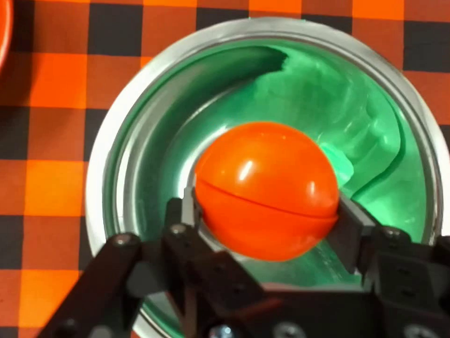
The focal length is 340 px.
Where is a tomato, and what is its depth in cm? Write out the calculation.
Location: (267, 188)
Edges: (229, 130), (305, 252)
Size in pixels = √((305 - 229)² + (252 - 130)²) = 144 px
Actual size ≈ 6.3 cm
Distance from the camera = focal length · actual size / size in pixels = 340 · 6.3 / 144 = 14.9 cm
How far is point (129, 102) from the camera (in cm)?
19.0
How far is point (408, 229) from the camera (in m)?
0.202
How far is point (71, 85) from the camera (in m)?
0.255
